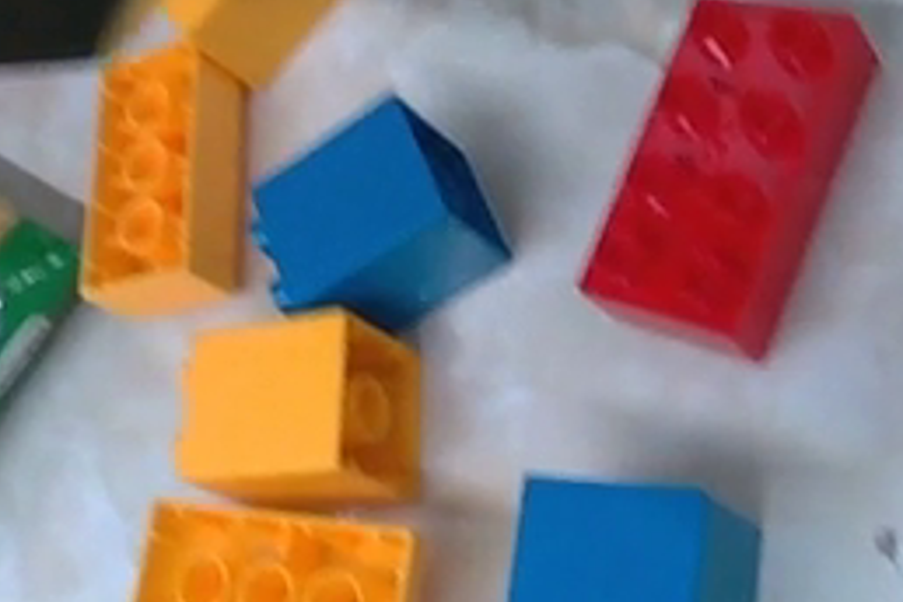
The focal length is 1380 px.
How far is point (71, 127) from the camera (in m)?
0.388
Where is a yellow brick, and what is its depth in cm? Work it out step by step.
Position in the image: (302, 404)
Edge pixels: (187, 406), (418, 406)
Size in pixels = 418 − 187 = 231 px
True size ≈ 4.8 cm
Depth = focal length × true size / size in pixels = 1380 × 4.8 / 231 = 28.7 cm
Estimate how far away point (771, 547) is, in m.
0.238
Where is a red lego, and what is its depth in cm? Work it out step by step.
Position in the image: (698, 253)
Edge pixels: (669, 329), (792, 9)
Size in pixels = √((792 − 669)² + (329 − 9)²) = 343 px
True size ≈ 6.3 cm
Depth = focal length × true size / size in pixels = 1380 × 6.3 / 343 = 25.3 cm
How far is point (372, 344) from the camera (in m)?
0.277
